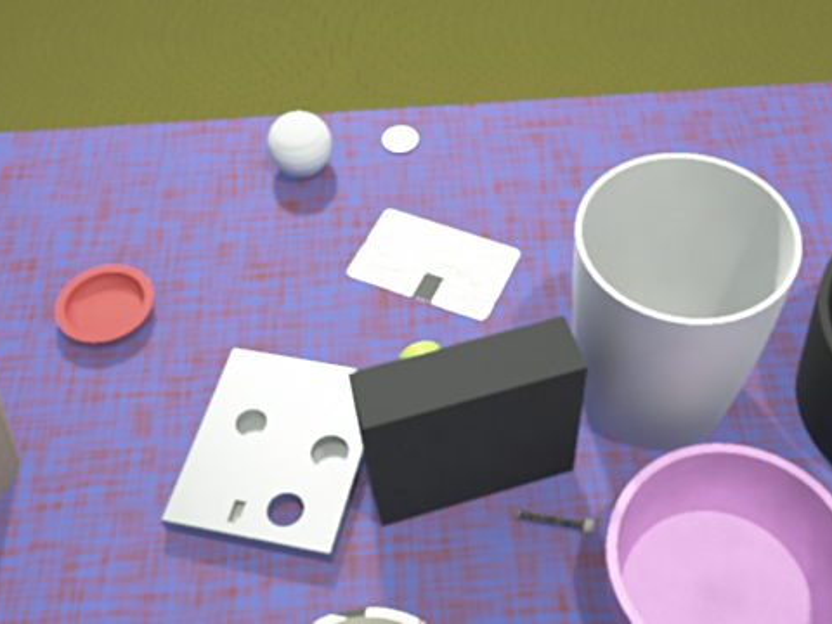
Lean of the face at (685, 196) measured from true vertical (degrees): 2
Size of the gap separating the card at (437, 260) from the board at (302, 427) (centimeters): 5.9
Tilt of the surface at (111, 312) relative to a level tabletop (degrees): 0
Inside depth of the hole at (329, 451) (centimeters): 0.8
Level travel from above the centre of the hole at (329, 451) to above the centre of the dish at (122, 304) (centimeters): 16.2
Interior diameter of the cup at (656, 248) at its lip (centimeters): 9.3
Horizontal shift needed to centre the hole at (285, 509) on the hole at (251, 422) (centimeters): 5.3
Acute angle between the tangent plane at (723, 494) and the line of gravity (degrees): 12
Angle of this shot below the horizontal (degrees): 53
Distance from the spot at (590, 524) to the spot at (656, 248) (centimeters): 14.2
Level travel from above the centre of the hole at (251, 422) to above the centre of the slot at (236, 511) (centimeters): 4.9
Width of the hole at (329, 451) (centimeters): 2.0
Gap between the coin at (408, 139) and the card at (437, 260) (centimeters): 4.8
